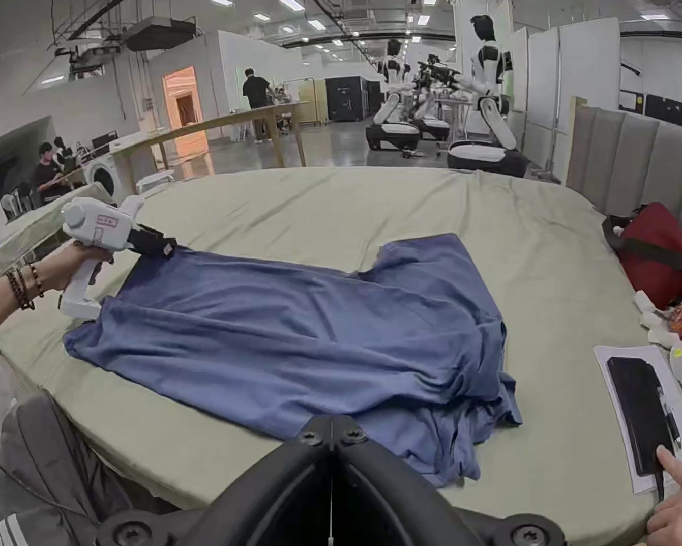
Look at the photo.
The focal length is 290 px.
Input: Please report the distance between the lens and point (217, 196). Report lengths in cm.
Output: approx. 92.9 centimeters
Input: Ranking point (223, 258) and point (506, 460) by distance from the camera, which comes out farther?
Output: point (223, 258)
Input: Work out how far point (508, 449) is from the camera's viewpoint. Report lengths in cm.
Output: approx. 20.8 centimeters
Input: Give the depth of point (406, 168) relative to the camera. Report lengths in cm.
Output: approx. 105.6 centimeters
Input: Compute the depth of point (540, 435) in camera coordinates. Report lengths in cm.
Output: approx. 21.2 centimeters
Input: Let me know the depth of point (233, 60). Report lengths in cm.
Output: approx. 558.1 centimeters
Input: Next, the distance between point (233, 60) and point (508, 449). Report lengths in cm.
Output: approx. 813.1 centimeters
